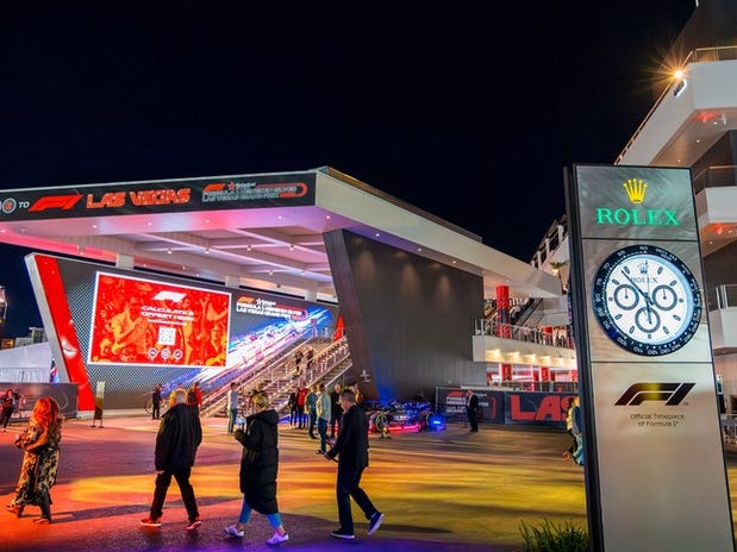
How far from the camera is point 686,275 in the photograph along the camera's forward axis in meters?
4.10

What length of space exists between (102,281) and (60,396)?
577 cm

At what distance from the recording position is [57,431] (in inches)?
280

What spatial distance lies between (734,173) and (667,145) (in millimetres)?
3950

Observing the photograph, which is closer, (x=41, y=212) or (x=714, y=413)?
(x=714, y=413)

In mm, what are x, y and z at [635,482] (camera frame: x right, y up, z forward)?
(1739, -1349, 3653)

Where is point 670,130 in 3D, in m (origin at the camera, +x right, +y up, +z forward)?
(13.78, 6.65, 25.43)

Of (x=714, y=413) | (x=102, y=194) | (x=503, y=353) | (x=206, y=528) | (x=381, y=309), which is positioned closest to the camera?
(x=714, y=413)

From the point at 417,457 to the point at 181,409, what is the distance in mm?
8703

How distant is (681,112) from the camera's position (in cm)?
2438

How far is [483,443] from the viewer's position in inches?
711

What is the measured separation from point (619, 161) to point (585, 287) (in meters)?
38.6

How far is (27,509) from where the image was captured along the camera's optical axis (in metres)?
7.58

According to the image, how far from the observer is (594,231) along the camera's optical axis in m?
4.09

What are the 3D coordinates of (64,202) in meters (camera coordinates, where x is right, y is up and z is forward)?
(-11.95, 2.88, 22.18)

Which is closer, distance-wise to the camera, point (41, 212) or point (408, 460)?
point (408, 460)

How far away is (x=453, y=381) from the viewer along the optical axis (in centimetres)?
3113

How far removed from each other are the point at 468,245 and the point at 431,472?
68.4 feet

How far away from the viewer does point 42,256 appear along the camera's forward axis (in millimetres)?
25510

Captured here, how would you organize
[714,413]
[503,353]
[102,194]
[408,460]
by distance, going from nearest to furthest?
[714,413], [408,460], [102,194], [503,353]

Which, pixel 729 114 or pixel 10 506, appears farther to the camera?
pixel 729 114

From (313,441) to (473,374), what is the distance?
17.3m

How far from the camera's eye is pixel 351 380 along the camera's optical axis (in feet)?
86.8
